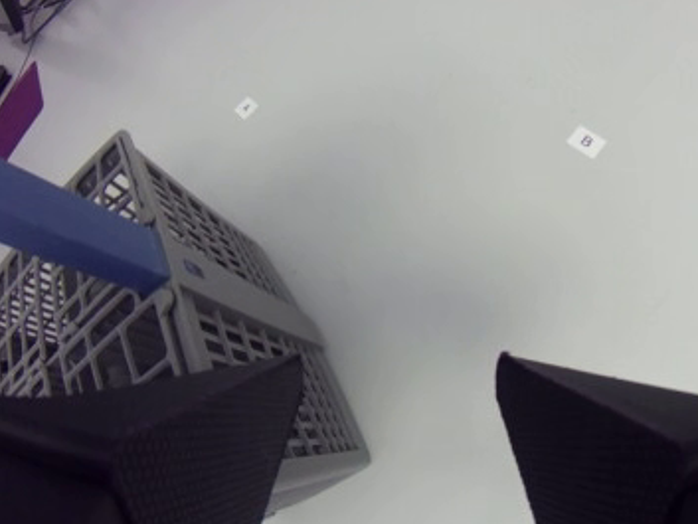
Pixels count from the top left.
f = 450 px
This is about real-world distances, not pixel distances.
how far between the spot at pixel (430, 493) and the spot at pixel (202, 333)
130mm.
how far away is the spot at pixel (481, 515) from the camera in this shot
174mm.
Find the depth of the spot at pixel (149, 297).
125mm.
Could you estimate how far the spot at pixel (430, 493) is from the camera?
187mm.
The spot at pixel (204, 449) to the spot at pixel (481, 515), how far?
159mm.
